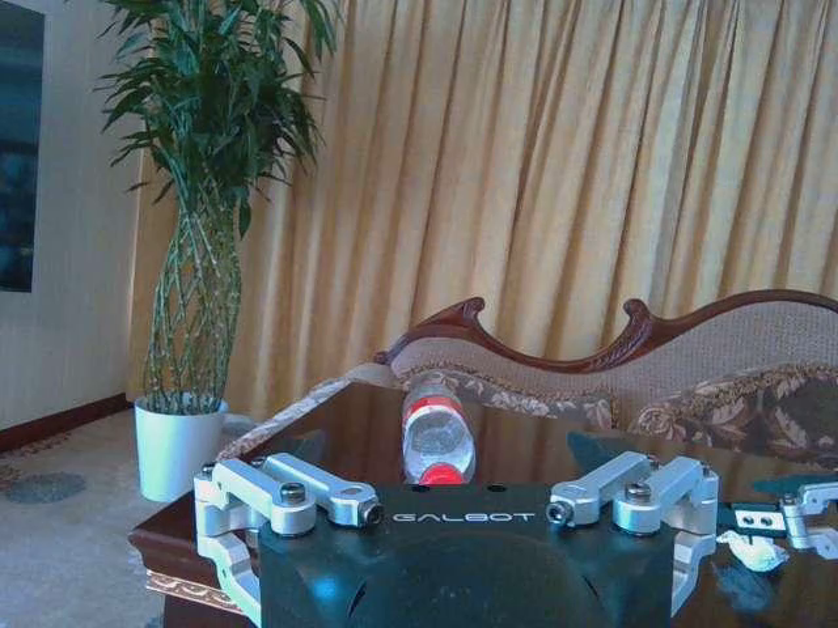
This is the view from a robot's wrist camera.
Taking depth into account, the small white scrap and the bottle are 261 mm apart.
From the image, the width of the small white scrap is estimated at 23 mm.
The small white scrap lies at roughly 383 mm from the camera.
